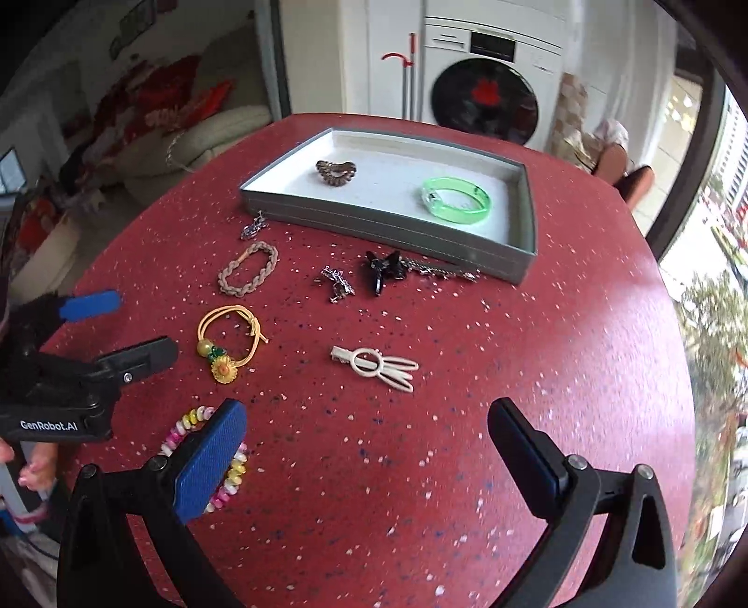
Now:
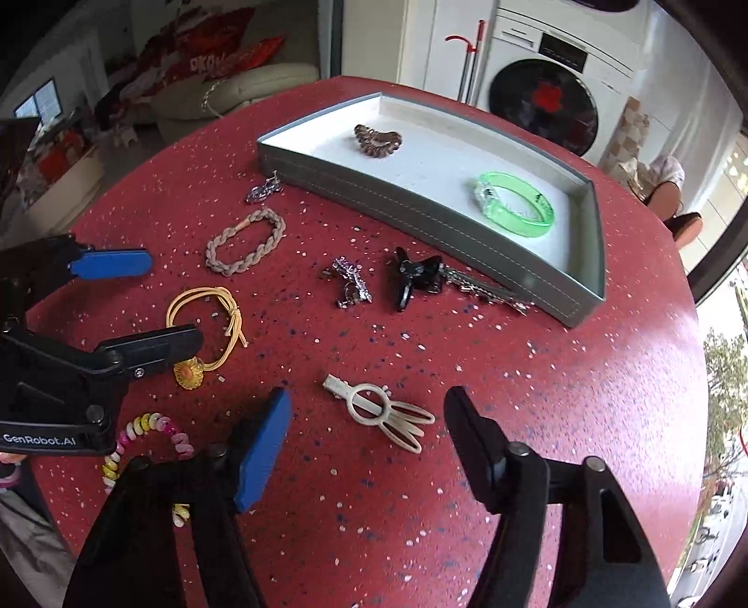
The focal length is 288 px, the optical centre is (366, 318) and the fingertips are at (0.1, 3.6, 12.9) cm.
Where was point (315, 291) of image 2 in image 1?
[311, 294]
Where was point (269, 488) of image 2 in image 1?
[304, 440]
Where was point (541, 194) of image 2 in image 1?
[477, 187]
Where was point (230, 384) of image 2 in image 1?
[260, 372]
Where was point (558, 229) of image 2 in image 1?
[497, 211]
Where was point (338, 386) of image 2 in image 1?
[342, 353]
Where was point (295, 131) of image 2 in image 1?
[268, 175]
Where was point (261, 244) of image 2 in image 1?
[262, 269]
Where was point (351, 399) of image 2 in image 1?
[353, 360]
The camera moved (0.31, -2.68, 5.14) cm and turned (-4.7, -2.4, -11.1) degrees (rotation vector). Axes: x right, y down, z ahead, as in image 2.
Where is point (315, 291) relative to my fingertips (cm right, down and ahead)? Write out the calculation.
Match in image 1: (311, 294)
Lens distortion: small
Corrected for the turn = (311, 294) rotated by (4.7, 2.4, 11.1) degrees = (331, 261)
Disparity in y = 261 - 291 = -30 px
Pixels from centre = 261 - 318 = -57 px
Depth = (focal length * move down - pixels from centre * move ahead) / disparity = (288 * (-2.68) - (-57) * 5.14) / (-30) = (-771.84 - (-292.98)) / (-30) = -478.86 / (-30) = 16.0 cm
Right of the camera = (x - centre x) * depth / focal length = (315 - 366) * 16.0 / 288 = -2.8 cm
Down from the camera = (y - centre y) * depth / focal length = (291 - 318) * 16.0 / 288 = -1.5 cm
From the fingertips = (right, down, depth) - fingertips = (-2.8, -1.5, 16.0) - (0.1, 3.6, 12.9) = (-2.9, -5.1, 3.1) cm
Between the fingers? no
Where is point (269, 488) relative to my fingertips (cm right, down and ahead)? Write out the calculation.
Match in image 1: (304, 440)
Lens distortion: too large to triangulate
Estimated depth ≈ 11.1 cm
Right of the camera ≈ -4.5 cm
Down from the camera ≈ 7.9 cm
From the fingertips = (right, down, depth) - fingertips = (-4.5, 7.9, 11.1) - (0.1, 3.6, 12.9) = (-4.6, 4.3, -1.8) cm
Between the fingers? no
